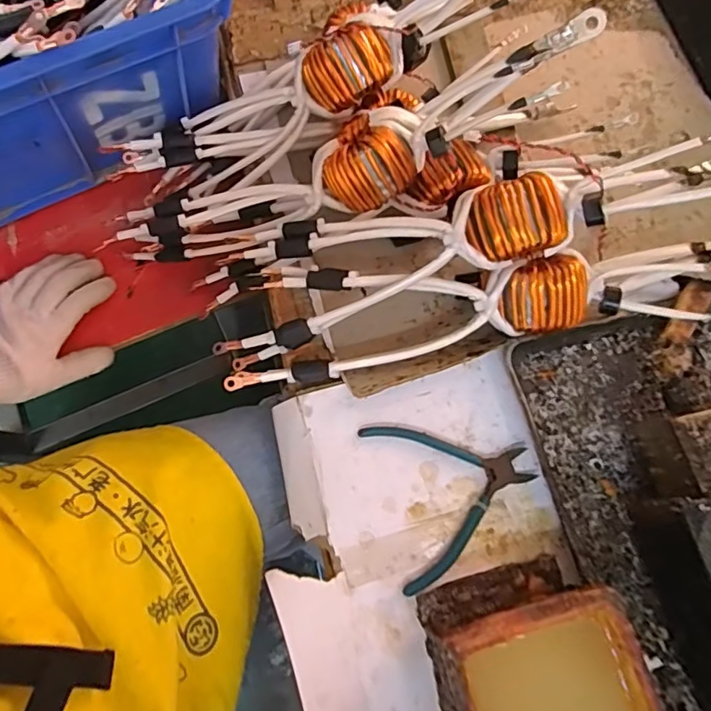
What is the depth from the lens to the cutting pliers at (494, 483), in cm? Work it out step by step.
Edge pixels: (523, 445), (405, 596)
Physical size parallel to the image plane ≈ 15.9 cm
Apparent size = √((523 − 405)² + (596 − 445)²) = 192 px
Focal length ≈ 550 px
Depth = focal length × physical size ÷ apparent size = 550 × 15.9 ÷ 192 = 45.5 cm
